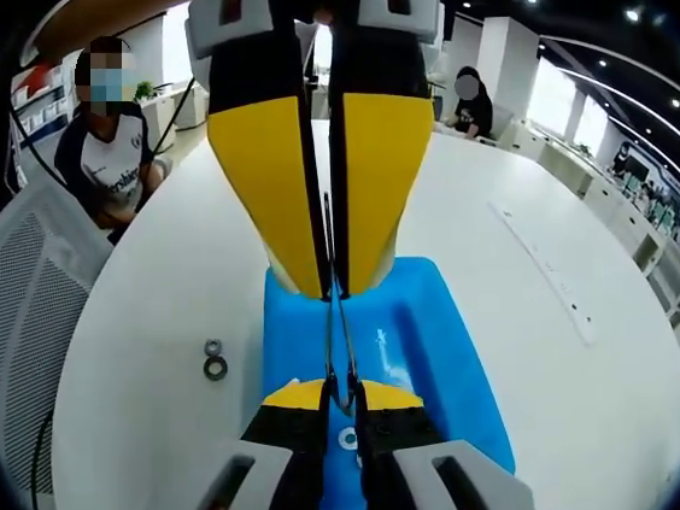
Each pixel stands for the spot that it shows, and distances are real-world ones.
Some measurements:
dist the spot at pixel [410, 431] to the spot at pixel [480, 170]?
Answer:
60.1 cm
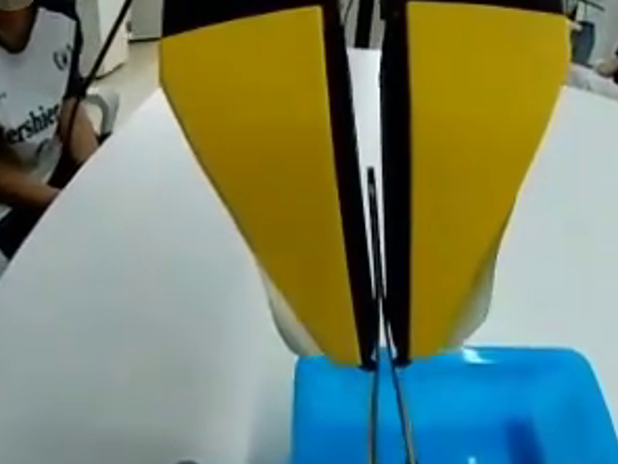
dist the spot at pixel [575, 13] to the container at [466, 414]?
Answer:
254.8 cm
